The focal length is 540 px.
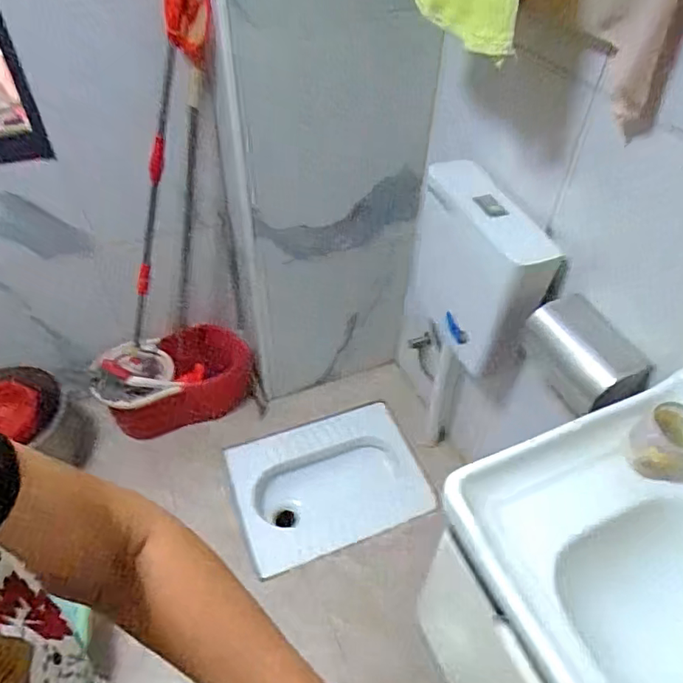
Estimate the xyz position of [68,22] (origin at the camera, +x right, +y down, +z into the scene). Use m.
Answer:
(-0.583, -0.685, 1.191)

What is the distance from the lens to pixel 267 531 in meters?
1.609

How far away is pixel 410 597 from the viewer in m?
1.389

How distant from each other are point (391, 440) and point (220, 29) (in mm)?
1329

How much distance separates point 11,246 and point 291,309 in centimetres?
82.7

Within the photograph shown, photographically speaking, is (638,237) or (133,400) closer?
(638,237)

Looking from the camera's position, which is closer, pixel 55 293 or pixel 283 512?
pixel 55 293

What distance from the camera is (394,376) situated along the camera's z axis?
188.7cm

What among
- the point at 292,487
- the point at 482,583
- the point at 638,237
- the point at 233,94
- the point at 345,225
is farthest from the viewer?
the point at 292,487

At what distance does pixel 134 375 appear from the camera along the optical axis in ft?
5.312

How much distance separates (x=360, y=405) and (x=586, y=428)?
3.845 ft

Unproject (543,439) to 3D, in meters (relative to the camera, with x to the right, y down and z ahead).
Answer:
(0.311, 0.152, 0.805)

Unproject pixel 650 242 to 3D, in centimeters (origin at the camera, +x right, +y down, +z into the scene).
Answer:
(56.6, -18.1, 94.9)

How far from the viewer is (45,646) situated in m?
0.267

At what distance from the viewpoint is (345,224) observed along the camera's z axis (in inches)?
60.97

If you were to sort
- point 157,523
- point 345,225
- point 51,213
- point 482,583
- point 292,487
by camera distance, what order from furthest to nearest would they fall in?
point 292,487, point 345,225, point 51,213, point 482,583, point 157,523

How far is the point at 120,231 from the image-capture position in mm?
1416

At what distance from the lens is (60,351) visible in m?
1.553

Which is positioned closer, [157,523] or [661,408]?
[157,523]

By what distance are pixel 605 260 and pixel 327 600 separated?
3.591 ft

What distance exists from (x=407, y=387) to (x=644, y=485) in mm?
1104

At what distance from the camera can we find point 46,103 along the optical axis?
123.7 centimetres

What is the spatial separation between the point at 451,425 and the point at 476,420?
104 mm
